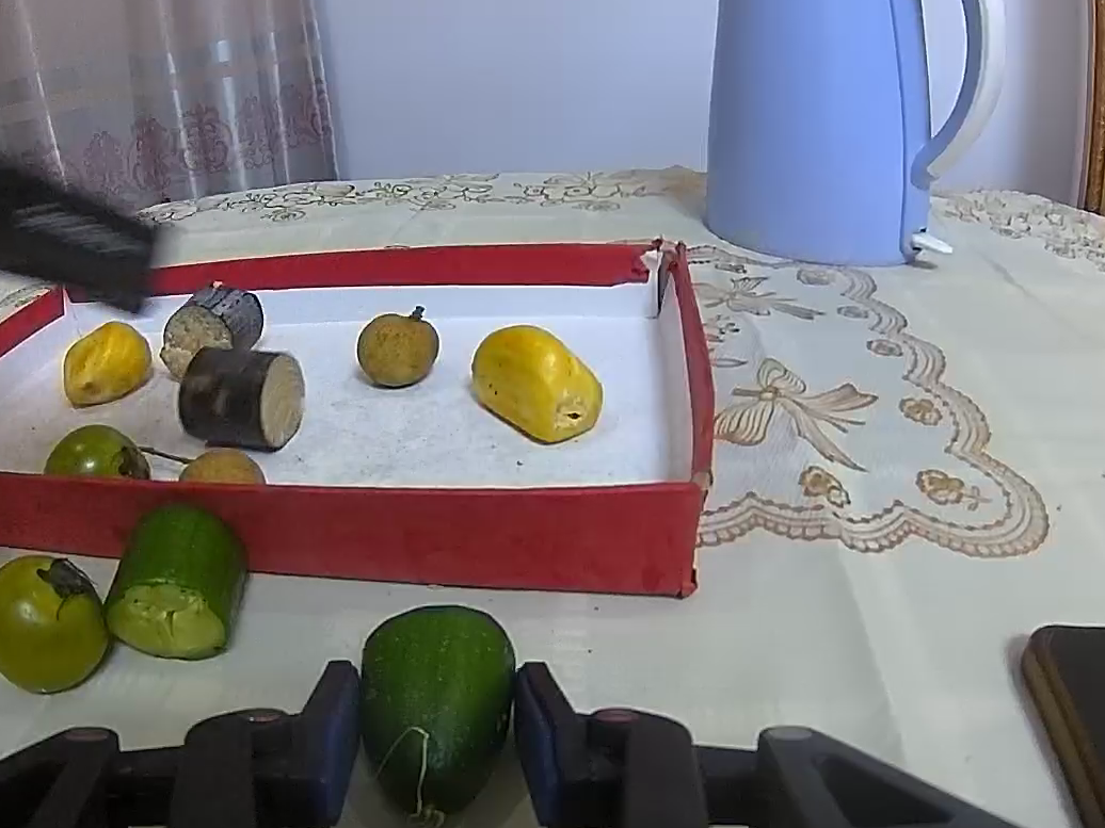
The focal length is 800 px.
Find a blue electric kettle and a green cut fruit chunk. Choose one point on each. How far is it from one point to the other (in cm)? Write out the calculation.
Blue electric kettle: at (825, 160), depth ≈ 39.7 cm
Green cut fruit chunk: at (173, 602), depth ≈ 18.6 cm
Gap in the image plane ≈ 36.4 cm
Depth gap = 39.7 − 18.6 = 21.1 cm
Total distance = √(gap in the image plane² + depth gap²) = √(36.4² + 21.1²) = 42.1 cm
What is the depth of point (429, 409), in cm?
29.6
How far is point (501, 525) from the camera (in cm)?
19.4
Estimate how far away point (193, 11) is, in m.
1.127
